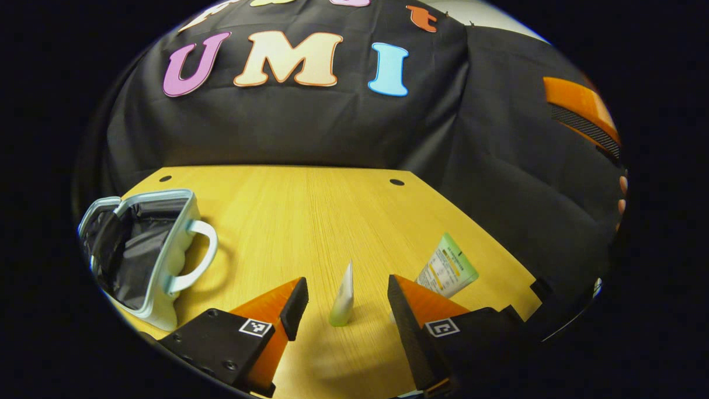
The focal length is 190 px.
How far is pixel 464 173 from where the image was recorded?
717 mm

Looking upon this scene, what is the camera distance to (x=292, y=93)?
50.7 centimetres

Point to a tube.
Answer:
[343, 295]

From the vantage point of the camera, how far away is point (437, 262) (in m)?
0.14

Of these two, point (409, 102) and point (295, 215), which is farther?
point (409, 102)

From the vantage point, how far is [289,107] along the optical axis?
1.747ft

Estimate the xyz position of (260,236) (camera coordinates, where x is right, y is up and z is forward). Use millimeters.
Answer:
(-170, -77, 303)

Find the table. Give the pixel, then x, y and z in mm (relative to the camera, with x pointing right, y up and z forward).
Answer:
[327,208], at (-63, -23, 428)

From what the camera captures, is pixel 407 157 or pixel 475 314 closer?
pixel 475 314

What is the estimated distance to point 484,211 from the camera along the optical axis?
72.9 centimetres

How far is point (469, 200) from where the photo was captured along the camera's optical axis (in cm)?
74.3

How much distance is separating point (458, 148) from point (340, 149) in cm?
51.2

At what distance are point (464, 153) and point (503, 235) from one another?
457mm

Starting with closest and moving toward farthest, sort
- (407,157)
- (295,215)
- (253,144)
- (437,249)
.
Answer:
(437,249) < (295,215) < (253,144) < (407,157)

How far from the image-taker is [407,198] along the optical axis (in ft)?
1.74

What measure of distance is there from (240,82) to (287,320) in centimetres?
71.4

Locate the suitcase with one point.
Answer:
(146, 249)

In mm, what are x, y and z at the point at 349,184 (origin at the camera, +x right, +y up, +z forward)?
(-15, 53, 570)

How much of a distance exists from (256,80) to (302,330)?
0.73 meters

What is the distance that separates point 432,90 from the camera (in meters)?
0.60
